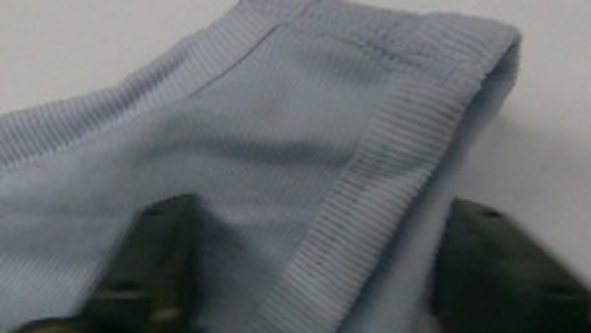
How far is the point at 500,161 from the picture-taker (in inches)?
5.46

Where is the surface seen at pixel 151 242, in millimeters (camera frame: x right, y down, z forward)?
(-22, 11, 84)

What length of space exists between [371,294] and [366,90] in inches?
1.41

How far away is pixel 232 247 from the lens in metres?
0.10

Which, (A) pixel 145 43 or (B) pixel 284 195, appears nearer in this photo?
(B) pixel 284 195

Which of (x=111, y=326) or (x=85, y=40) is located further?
(x=85, y=40)

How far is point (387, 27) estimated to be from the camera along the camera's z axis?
0.351 ft

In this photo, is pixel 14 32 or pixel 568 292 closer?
pixel 568 292

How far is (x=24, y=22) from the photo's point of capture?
0.566ft

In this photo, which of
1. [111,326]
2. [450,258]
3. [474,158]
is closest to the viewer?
[111,326]

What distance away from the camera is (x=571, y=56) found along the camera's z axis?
153 millimetres

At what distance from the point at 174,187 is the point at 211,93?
19mm

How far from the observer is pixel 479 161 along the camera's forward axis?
0.14m

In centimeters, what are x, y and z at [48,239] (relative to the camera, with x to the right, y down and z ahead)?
(-4.7, 1.4, 10.5)

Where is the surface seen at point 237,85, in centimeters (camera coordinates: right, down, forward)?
(-1.1, -1.5, 10.9)

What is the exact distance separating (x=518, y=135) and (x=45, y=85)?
126mm

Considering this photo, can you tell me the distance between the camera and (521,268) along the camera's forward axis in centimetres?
7.7

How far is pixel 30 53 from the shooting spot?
0.544ft

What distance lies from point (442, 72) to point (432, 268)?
3.4cm

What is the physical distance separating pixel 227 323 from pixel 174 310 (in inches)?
0.73

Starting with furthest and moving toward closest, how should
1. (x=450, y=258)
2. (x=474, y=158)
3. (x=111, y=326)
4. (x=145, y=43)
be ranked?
1. (x=145, y=43)
2. (x=474, y=158)
3. (x=450, y=258)
4. (x=111, y=326)

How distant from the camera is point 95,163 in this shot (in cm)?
11.1
